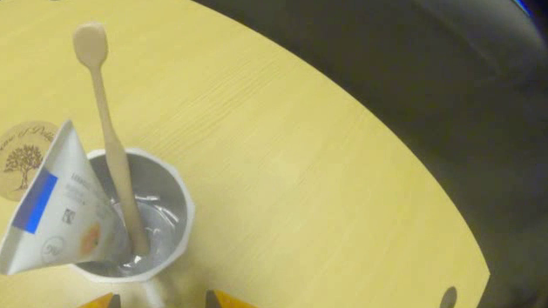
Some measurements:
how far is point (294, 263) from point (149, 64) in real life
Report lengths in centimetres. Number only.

29.2

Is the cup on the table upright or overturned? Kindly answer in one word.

Upright

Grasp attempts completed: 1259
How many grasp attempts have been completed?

1259 grasp attempts

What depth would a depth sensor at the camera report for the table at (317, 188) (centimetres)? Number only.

29.4

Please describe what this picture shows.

A light-coloured cup holding a white tube and a wooden utensil stands on a pale wooden table with a curved edge, with a dark surface beyond it.

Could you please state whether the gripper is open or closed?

The gripper is open.

